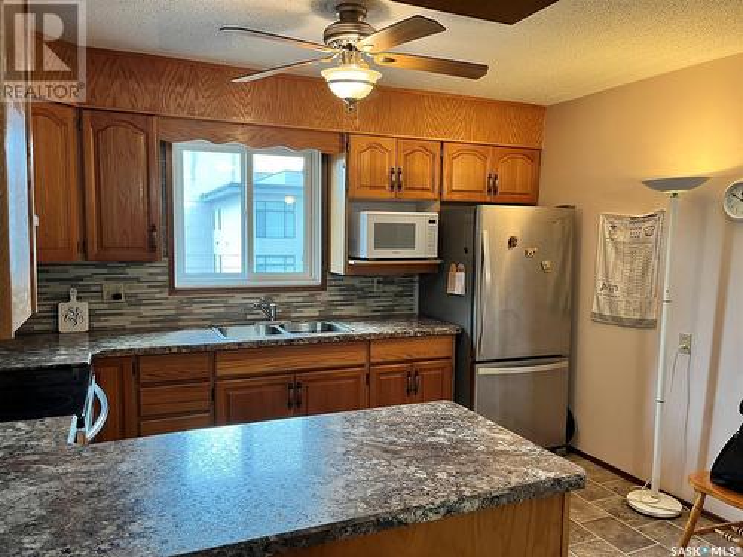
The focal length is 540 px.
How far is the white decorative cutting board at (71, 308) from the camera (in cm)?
313.1
